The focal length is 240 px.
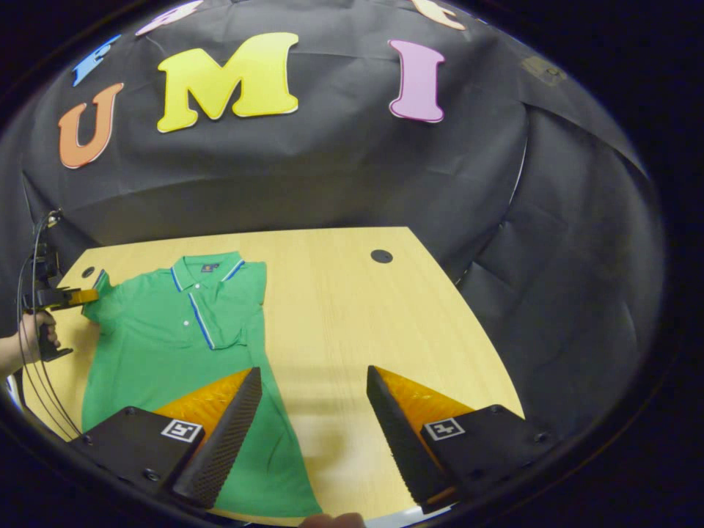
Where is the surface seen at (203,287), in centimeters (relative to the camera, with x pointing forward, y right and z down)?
(40.9, -29.9, 5.3)

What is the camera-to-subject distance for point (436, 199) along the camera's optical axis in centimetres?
66.7

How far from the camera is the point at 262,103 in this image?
15.27 inches

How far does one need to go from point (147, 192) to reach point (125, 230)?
7.09 inches

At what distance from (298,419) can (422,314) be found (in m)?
0.293

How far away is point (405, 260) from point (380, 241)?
104 millimetres

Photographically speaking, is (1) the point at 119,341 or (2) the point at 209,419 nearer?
(2) the point at 209,419

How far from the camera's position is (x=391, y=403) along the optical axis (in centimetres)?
9.7

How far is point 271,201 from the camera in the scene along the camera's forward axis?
56.5 cm

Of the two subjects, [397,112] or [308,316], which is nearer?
[308,316]

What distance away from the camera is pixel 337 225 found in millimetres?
672

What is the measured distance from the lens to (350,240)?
625 millimetres

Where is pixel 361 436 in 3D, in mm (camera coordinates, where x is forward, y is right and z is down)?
(222, 24, 244)

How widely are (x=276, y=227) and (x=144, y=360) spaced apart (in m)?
0.504

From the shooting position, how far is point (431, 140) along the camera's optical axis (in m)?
0.529

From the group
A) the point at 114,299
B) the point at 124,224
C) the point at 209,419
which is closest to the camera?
the point at 209,419

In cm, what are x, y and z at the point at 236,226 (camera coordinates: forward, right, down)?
(58.8, -31.5, -12.2)

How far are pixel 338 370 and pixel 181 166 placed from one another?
0.611m

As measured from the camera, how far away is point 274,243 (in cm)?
57.9

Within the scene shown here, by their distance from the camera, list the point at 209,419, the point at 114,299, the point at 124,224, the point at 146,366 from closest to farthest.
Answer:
the point at 209,419 → the point at 146,366 → the point at 114,299 → the point at 124,224

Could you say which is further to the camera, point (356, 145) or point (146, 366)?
point (356, 145)

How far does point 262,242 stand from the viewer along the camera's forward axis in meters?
0.576

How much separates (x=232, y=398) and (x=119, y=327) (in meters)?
0.430
